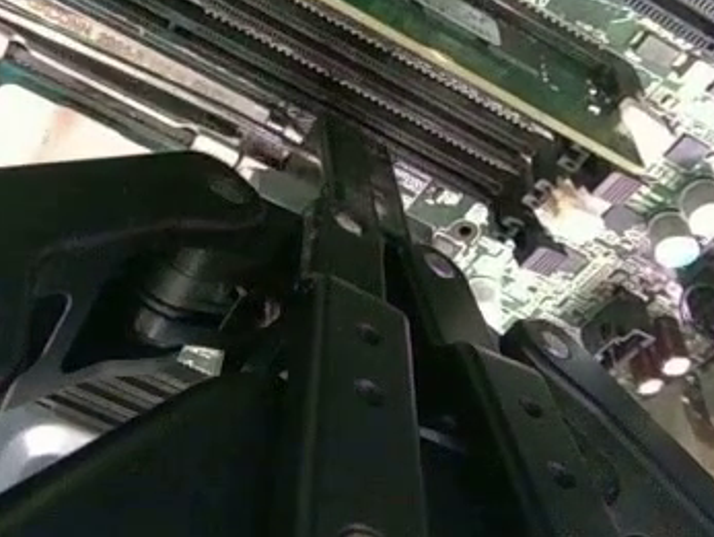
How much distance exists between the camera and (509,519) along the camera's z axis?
0.271 feet

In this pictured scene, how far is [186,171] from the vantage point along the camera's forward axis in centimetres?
11.0

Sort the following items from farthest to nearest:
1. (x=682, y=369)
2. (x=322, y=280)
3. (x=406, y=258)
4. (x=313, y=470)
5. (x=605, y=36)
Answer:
(x=682, y=369), (x=605, y=36), (x=406, y=258), (x=322, y=280), (x=313, y=470)

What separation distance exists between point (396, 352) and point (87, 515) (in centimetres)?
4.0

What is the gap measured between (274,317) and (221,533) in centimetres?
4.2

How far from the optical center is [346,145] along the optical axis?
147 mm

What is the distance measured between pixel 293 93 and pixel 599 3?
0.189 ft

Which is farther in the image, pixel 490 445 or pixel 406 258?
pixel 406 258

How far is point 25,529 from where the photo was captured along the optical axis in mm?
60

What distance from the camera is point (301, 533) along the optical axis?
0.064 metres

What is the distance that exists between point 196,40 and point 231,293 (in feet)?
0.203

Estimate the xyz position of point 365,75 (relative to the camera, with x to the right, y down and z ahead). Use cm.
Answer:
(0.1, -3.6, 15.1)

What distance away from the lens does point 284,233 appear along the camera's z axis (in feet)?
0.392

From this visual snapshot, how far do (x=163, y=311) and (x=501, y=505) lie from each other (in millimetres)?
49

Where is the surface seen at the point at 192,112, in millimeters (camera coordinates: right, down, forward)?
(-33, -31, 159)

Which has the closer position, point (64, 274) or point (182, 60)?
point (64, 274)

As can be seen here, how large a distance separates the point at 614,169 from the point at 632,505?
2.40 inches

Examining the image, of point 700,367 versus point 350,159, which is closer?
point 350,159

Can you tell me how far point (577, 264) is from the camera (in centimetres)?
18.2

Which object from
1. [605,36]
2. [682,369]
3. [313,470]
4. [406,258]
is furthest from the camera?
[682,369]

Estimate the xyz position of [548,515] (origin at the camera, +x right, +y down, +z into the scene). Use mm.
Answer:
(18, 23, 80)

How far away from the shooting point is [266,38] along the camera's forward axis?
0.490ft

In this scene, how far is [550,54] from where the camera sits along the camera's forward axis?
13.8cm
